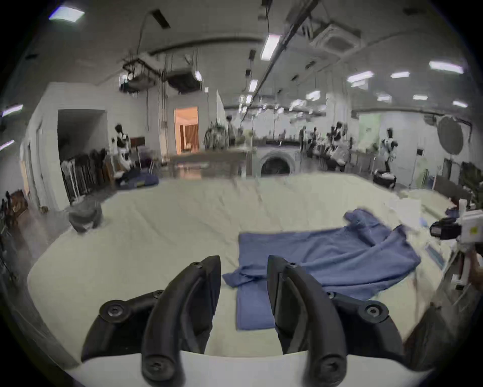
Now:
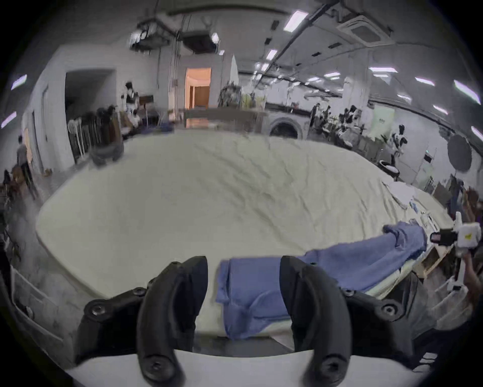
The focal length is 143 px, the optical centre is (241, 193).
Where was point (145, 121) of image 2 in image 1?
[137, 163]
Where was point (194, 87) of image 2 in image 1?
[184, 126]
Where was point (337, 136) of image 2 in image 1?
[328, 157]
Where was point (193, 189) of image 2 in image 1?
[172, 276]
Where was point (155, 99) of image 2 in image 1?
[146, 141]
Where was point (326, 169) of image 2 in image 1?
[328, 213]
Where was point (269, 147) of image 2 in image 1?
[261, 195]
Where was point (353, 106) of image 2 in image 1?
[339, 123]
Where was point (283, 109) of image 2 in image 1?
[271, 142]
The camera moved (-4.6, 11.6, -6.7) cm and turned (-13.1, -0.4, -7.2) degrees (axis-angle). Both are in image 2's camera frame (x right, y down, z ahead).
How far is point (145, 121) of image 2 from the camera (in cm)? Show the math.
Match in image 1: (137, 163)
Lens distortion: too large to triangulate
Estimated depth: about 393.7 cm
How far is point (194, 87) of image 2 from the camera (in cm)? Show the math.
Match in image 1: (184, 126)
Lens distortion: too large to triangulate
Estimated depth: about 486.4 cm
